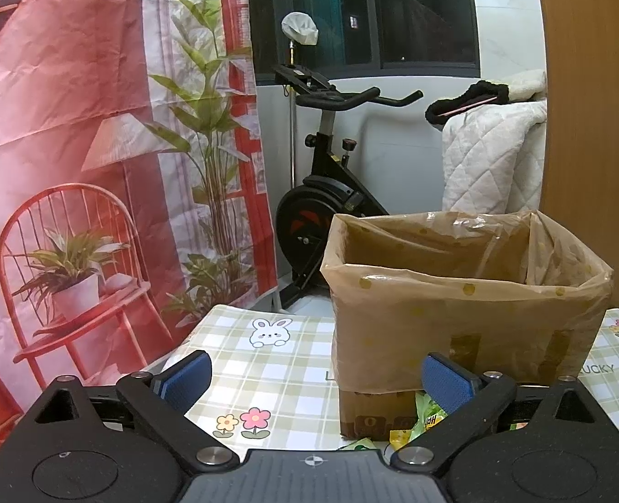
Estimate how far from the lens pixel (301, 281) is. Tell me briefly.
Relative to the camera, pixel (301, 281) sits at a depth of 1.481 m.
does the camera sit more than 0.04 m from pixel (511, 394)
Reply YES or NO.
YES.
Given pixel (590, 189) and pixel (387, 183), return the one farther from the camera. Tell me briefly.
Of pixel (590, 189) and pixel (387, 183), the more remote from the camera is pixel (387, 183).
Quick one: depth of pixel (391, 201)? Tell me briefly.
From the lens, pixel (391, 201) is about 1.383 m away.
